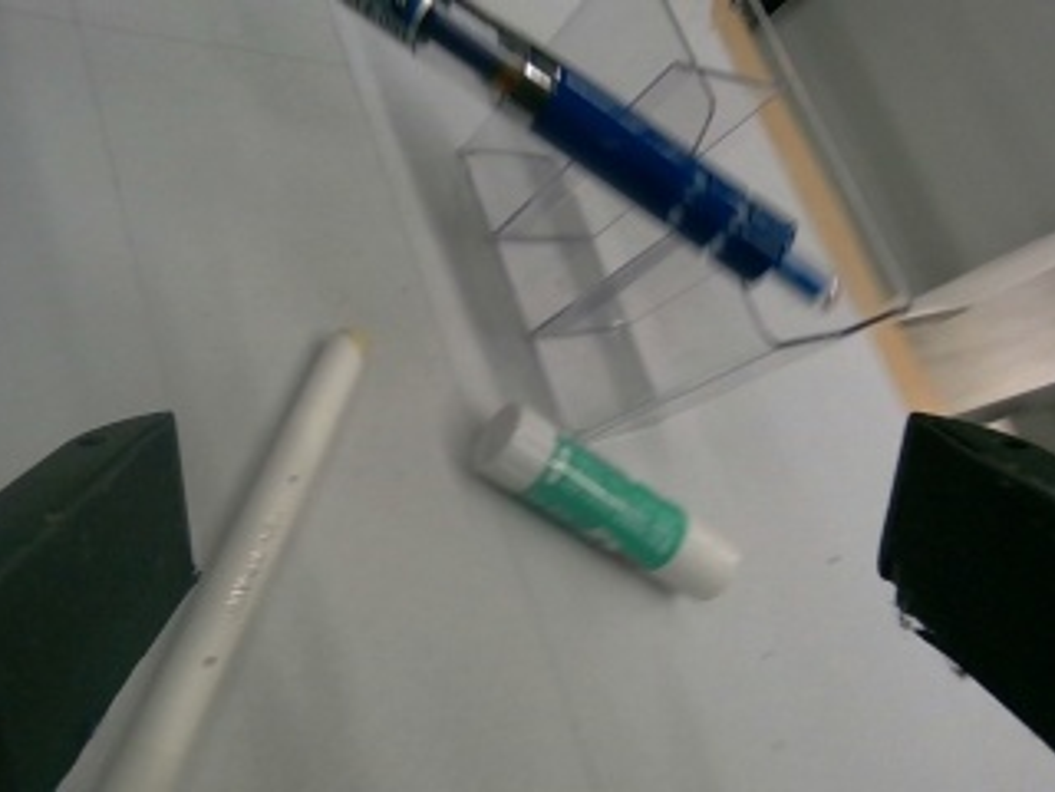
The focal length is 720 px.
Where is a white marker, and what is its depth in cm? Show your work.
Position in the image: (229, 612)
Edges: (218, 555), (268, 580)
Size in pixels = √((268 - 218)² + (580 - 555)²) = 56 px
True size ≈ 1.3 cm
Distance from the camera = focal length × true size / size in pixels = 720 × 1.3 / 56 = 16.7 cm
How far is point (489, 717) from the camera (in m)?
0.202
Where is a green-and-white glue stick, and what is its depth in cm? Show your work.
Position in the image: (529, 457)
Edges: (583, 540), (624, 476)
Size in pixels = √((624 - 583)² + (540 - 476)²) = 76 px
True size ≈ 2.5 cm
Distance from the camera = focal length × true size / size in pixels = 720 × 2.5 / 76 = 23.7 cm
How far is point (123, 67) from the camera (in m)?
0.217
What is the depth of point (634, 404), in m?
0.235
